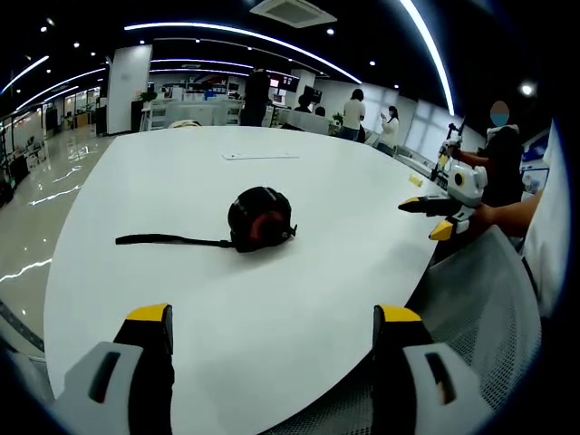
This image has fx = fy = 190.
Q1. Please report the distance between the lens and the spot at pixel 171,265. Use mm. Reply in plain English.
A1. Around 218 mm.

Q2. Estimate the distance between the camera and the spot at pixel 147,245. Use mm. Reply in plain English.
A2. 230 mm, roughly.

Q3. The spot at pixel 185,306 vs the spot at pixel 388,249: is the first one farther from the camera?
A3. no

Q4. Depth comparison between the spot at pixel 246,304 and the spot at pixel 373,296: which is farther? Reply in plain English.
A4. The spot at pixel 373,296 is the more distant one.

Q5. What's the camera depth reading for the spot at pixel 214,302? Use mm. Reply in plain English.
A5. Roughly 195 mm from the viewpoint.

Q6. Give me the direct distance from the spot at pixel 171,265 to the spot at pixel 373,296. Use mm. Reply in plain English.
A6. Approximately 289 mm.

